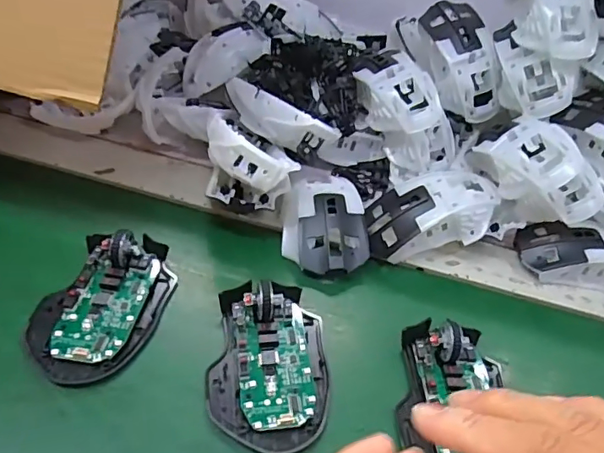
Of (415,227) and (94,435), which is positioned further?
(415,227)

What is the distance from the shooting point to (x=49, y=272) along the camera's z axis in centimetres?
36.7

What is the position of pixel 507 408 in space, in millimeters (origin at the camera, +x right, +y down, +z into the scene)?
(72, 64, 178)

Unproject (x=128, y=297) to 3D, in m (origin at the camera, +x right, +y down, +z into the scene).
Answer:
(-0.114, 0.047, 0.347)

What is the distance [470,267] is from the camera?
0.409 metres

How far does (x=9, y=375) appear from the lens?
0.309 metres

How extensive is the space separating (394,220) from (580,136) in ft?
0.563

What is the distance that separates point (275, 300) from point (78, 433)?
13.5cm

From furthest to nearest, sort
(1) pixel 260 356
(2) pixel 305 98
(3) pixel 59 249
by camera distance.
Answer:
(2) pixel 305 98 → (3) pixel 59 249 → (1) pixel 260 356

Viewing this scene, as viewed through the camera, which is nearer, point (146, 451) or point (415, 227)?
point (146, 451)

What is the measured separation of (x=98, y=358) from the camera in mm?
312

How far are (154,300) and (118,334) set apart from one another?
0.036 metres

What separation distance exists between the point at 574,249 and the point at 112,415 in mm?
348

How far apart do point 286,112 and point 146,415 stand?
0.227m

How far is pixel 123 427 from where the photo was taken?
0.291 m

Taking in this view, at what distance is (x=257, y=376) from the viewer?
311 millimetres

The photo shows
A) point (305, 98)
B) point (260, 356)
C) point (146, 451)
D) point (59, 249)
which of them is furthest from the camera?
point (305, 98)

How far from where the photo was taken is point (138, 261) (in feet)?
1.196

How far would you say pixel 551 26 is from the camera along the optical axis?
402mm

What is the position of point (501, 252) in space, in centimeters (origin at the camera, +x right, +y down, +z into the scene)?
(16.9, 2.2, 42.6)

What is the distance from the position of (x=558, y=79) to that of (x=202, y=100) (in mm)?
314

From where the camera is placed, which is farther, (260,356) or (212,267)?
(212,267)

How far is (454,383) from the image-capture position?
32.0 cm
